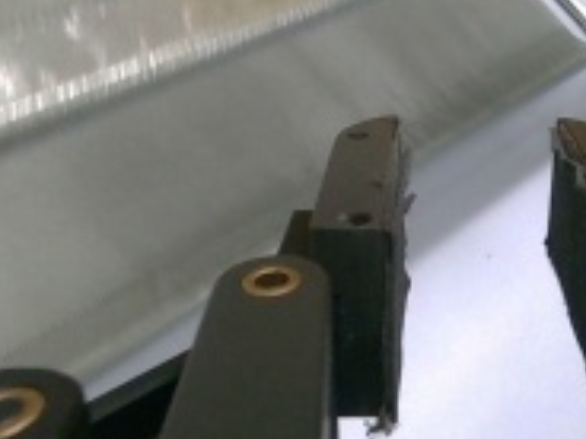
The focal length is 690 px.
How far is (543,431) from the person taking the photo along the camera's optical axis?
33.7 centimetres

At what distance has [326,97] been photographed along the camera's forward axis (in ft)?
1.306

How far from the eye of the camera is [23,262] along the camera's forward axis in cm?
32.4

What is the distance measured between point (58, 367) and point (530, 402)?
0.218m

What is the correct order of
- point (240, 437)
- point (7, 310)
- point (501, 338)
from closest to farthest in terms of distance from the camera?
1. point (240, 437)
2. point (7, 310)
3. point (501, 338)

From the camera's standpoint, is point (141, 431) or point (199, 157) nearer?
point (141, 431)

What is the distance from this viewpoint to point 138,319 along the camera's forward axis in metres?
0.319

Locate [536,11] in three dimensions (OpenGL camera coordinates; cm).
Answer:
(17.7, 15.3, -47.5)

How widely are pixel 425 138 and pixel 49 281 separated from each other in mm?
209

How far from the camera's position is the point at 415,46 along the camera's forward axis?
1.417 ft

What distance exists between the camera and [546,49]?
459mm

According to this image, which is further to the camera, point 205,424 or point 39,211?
point 39,211

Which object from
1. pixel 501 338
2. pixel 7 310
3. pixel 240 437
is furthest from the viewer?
pixel 501 338

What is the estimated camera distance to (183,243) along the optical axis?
1.121ft

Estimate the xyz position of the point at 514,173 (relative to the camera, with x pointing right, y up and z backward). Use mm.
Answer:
(135, 28, -406)

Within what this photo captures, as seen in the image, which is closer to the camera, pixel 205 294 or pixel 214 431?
pixel 214 431

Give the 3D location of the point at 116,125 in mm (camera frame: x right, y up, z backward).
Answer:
(-84, 47, -363)

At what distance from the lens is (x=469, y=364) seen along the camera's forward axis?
0.345m

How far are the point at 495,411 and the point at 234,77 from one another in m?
0.225

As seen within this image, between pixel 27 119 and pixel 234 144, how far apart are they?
0.762ft

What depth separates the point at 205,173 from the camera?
1.184 feet

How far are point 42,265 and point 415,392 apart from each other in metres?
0.177
